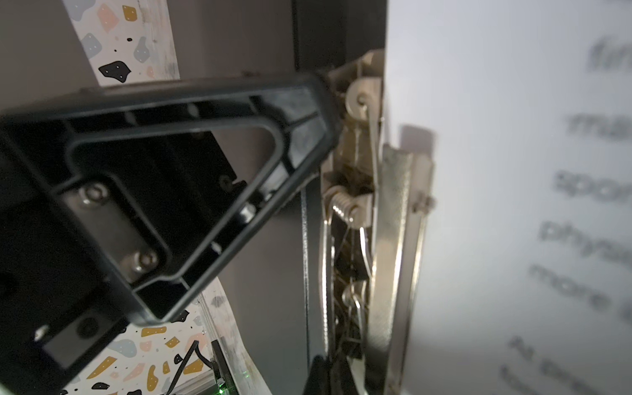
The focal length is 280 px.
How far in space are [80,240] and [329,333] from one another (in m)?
0.075

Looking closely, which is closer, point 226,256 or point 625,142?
point 625,142

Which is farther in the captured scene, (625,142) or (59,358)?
(59,358)

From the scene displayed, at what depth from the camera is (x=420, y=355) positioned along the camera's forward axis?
68mm

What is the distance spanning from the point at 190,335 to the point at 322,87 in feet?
2.603

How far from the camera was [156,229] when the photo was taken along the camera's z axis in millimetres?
87

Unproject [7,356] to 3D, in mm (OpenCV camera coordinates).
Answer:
(-74, 36, 71)

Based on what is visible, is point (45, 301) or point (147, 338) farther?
point (147, 338)

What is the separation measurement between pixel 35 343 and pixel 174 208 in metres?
0.046

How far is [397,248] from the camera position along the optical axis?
0.211ft

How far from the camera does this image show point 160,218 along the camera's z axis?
8.9cm

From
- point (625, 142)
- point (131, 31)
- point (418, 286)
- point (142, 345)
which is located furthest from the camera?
point (142, 345)

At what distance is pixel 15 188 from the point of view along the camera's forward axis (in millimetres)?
72

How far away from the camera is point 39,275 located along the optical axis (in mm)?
75

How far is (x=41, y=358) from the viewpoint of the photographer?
76mm

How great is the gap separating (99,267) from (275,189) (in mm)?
57

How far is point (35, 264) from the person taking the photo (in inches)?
2.96

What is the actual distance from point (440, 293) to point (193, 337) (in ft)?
2.605

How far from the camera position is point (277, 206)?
7.7 centimetres

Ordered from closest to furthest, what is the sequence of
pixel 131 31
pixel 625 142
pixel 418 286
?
pixel 625 142 < pixel 418 286 < pixel 131 31

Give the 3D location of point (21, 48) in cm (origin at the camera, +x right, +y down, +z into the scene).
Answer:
(-8.3, -4.0, 8.6)

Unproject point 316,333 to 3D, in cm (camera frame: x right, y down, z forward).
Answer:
(0.0, 5.5, 11.9)

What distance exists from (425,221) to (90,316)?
0.098m
